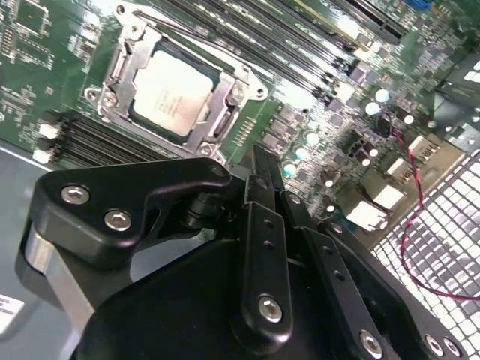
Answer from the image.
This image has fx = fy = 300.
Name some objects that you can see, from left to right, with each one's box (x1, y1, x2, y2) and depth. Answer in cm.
1. green motherboard: [0, 0, 480, 219], 18.5 cm
2. black memory slot: [166, 0, 318, 92], 18.1 cm
3. black memory slot: [332, 0, 406, 45], 16.4 cm
4. metal mesh panel: [374, 153, 480, 360], 15.7 cm

